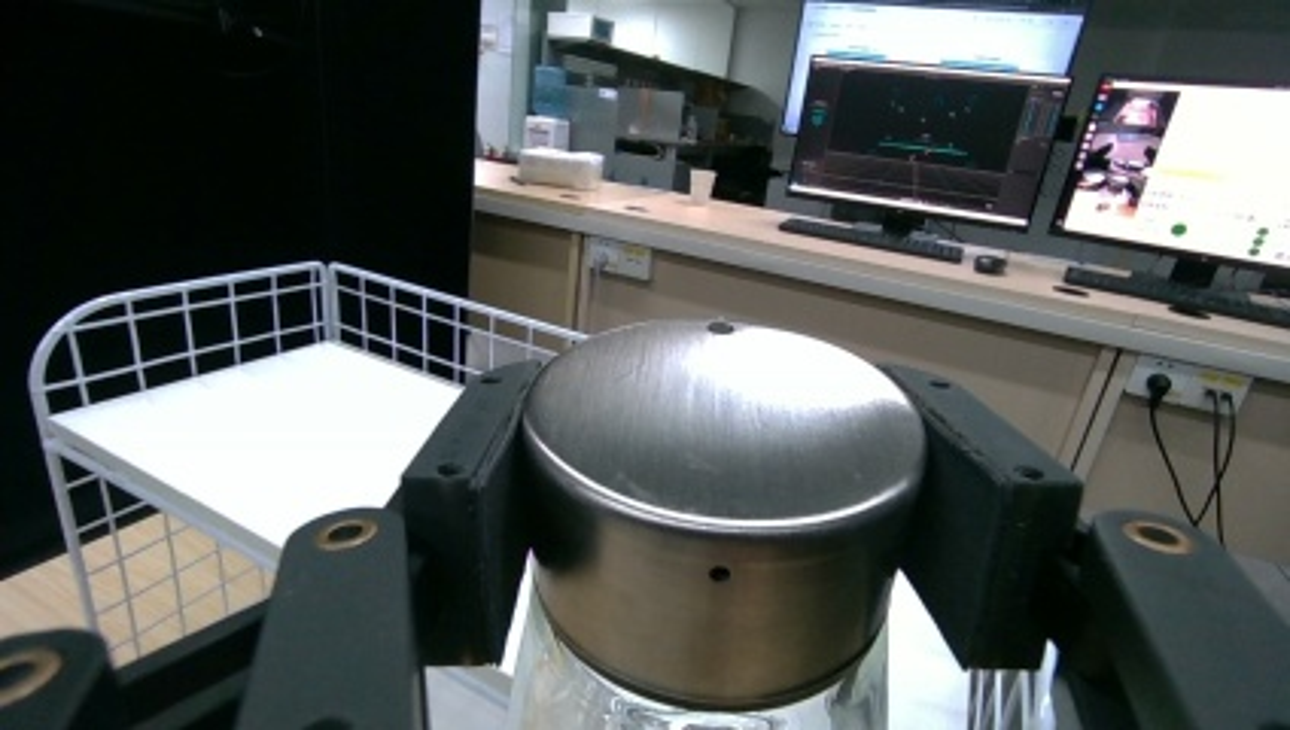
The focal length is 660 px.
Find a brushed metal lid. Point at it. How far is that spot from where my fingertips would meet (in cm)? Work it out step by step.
Where the fingertips would meet: pixel (696, 403), depth ≈ 11.2 cm
Brushed metal lid: pixel (722, 439), depth ≈ 7.3 cm
Forward = object depth - fingertip depth = 7.3 - 11.2 = -3.9 cm
Right of the fingertips ≈ 0.0 cm
Down from the fingertips ≈ 0.2 cm
Straight-line distance = √(forward² + right² + down²) = √((-3.9)² + 0.0² + 0.2²) = 3.9 cm
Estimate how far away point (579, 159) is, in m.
1.860
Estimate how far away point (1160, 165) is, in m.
1.434
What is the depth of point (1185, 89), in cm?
138.5
